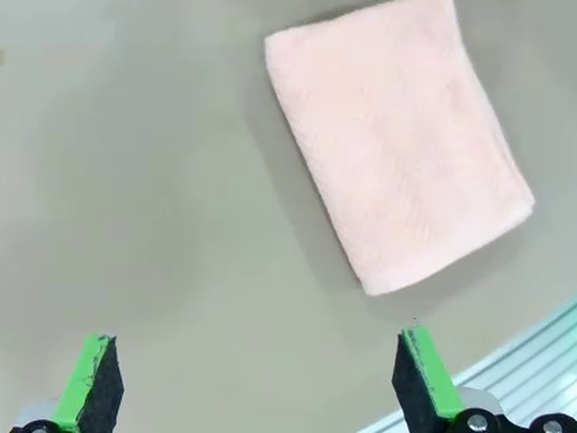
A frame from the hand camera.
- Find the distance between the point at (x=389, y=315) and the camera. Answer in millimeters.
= 488
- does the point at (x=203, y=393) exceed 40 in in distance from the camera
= no
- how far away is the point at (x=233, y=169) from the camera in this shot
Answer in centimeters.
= 46.9
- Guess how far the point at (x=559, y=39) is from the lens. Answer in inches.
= 22.0
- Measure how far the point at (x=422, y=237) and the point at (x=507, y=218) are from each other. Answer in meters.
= 0.095
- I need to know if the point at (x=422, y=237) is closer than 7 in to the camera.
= no
